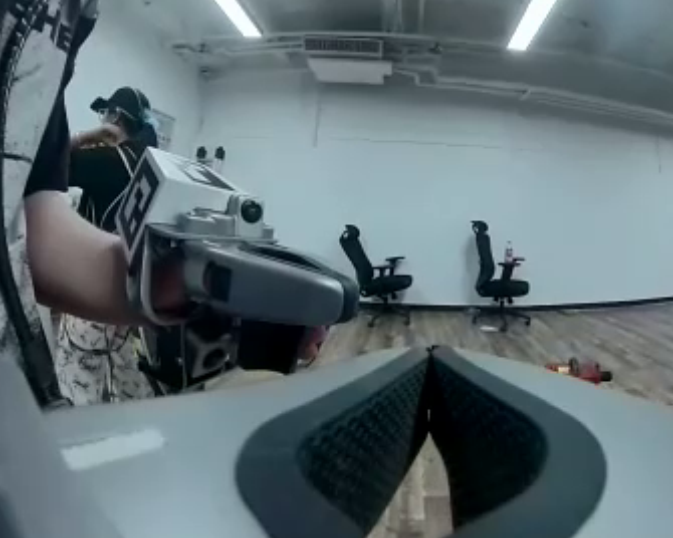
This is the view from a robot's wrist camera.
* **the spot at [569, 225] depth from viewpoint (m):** 3.28
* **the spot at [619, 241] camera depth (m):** 3.09
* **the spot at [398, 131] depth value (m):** 3.71
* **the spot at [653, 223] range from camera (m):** 2.88
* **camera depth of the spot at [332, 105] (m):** 3.88
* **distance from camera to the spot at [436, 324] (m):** 3.42
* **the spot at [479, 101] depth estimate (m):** 3.37
